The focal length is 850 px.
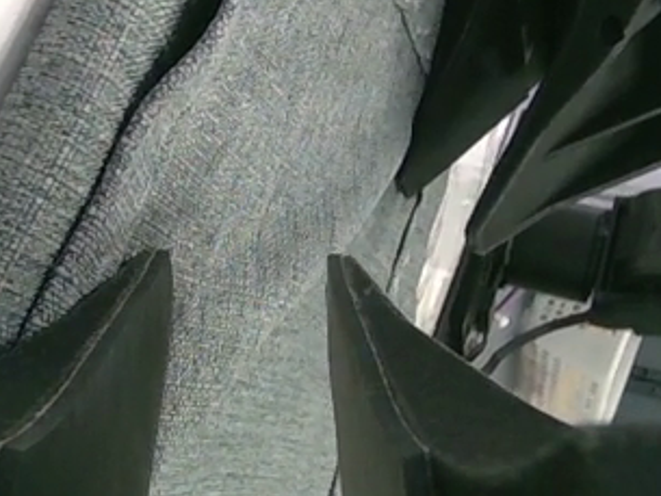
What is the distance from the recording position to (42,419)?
3.06 inches

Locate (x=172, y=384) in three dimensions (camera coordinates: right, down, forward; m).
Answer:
(-0.031, 0.027, 0.168)

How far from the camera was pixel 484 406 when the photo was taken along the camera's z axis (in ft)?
0.272

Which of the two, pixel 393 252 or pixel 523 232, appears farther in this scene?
pixel 523 232

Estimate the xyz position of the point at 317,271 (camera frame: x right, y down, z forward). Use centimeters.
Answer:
(-0.4, 0.6, 22.6)

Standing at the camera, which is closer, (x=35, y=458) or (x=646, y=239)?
(x=35, y=458)

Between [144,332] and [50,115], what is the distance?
34 millimetres

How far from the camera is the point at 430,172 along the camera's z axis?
0.302m

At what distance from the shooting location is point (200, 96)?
0.146 meters

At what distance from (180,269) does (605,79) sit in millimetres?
165

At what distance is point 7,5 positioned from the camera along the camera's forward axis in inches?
4.08

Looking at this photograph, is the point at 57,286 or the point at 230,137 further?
the point at 230,137

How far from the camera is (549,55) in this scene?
0.307 m

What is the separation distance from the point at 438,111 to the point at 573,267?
0.290 meters

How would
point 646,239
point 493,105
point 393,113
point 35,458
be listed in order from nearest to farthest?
1. point 35,458
2. point 393,113
3. point 493,105
4. point 646,239

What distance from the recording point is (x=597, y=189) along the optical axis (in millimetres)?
289

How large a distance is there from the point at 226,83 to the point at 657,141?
181 millimetres

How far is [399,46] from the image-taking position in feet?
0.823

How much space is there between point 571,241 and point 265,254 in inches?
15.48

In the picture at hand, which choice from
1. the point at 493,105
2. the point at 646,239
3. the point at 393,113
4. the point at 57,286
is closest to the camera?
the point at 57,286

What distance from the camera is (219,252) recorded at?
0.565ft

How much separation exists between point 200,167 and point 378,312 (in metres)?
0.057

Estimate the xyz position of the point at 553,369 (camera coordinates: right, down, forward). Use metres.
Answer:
(0.241, 0.129, 0.951)
